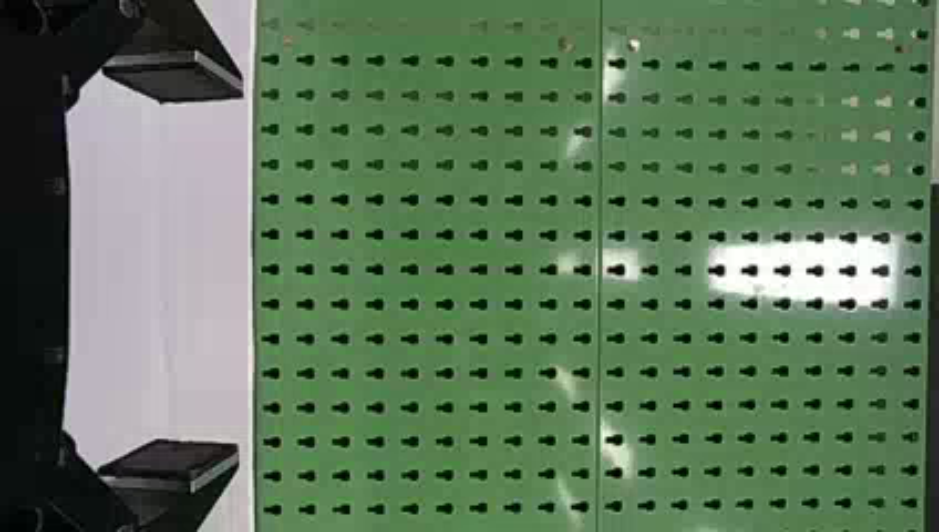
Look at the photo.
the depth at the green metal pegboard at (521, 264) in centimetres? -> 63.8 cm.
